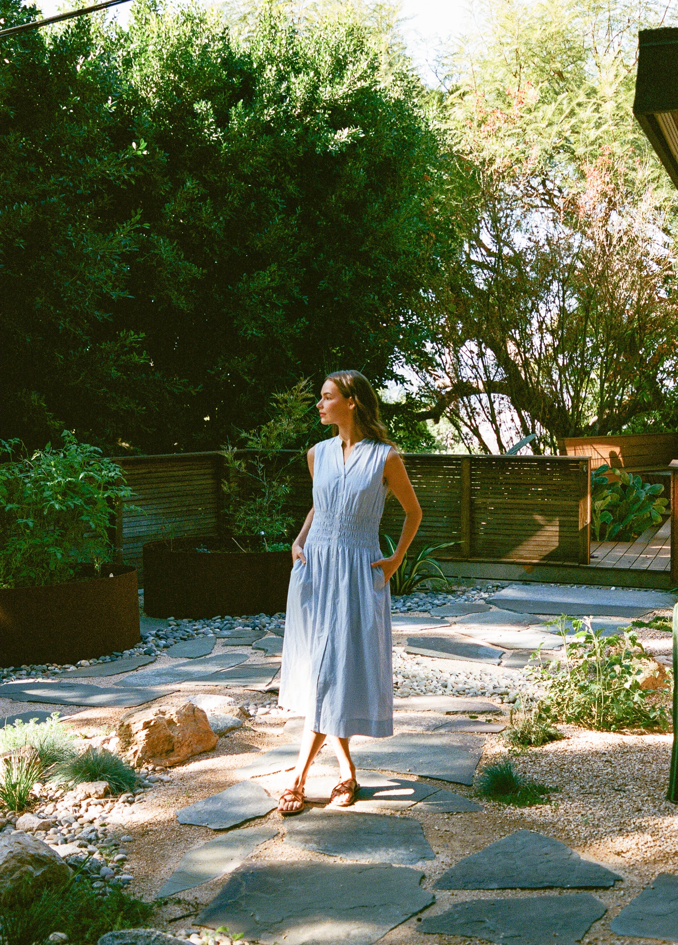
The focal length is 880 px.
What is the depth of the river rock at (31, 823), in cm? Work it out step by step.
Endpoints: (15, 822), (43, 822)
Physical size ≈ 9.8 cm
Size in pixels = 43 - 15 = 28 px
Depth = focal length × physical size / size in pixels = 880 × 9.8 / 28 = 308.0 cm
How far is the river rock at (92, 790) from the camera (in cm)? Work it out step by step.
Endpoints: (75, 791), (110, 789)
Physical size ≈ 13.9 cm
Size in pixels = √((110 - 75)² + (791 - 789)²) = 35 px
Depth = focal length × physical size / size in pixels = 880 × 13.9 / 35 = 349.5 cm
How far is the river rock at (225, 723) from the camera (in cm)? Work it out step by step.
Endpoints: (209, 724), (242, 724)
Physical size ≈ 16.1 cm
Size in pixels = 242 - 209 = 33 px
Depth = focal length × physical size / size in pixels = 880 × 16.1 / 33 = 429.3 cm
